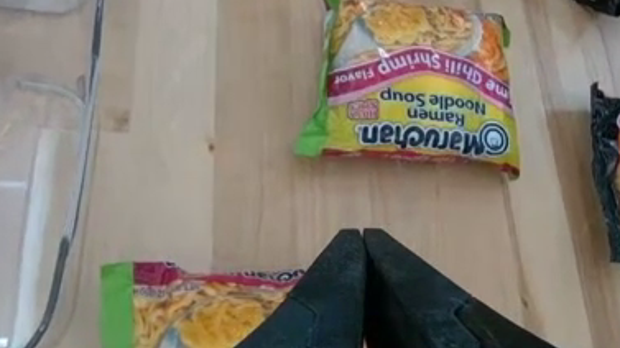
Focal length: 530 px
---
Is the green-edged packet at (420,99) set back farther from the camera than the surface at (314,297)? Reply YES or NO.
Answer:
YES
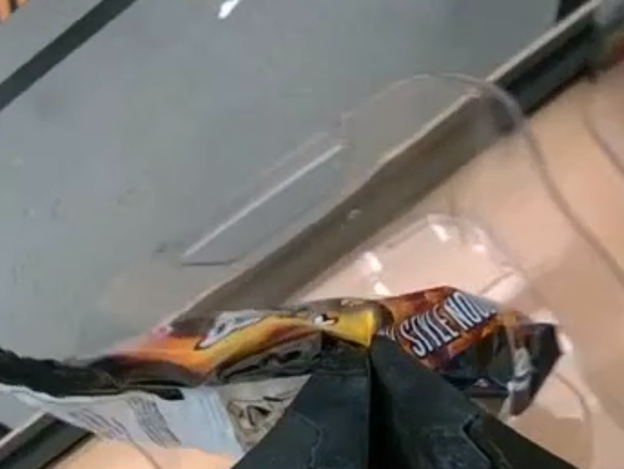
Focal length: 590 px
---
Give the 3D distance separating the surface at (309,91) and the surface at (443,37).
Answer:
29.8 cm
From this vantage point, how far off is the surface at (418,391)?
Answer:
7.8 cm
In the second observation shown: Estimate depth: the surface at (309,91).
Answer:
127.6 cm
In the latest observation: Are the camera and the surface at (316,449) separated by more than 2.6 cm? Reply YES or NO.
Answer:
YES
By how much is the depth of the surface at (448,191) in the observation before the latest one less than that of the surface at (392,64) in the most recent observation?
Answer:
89.9 cm
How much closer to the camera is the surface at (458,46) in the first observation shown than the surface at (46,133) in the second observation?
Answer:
111.5 cm
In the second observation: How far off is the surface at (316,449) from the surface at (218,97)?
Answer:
133.2 cm
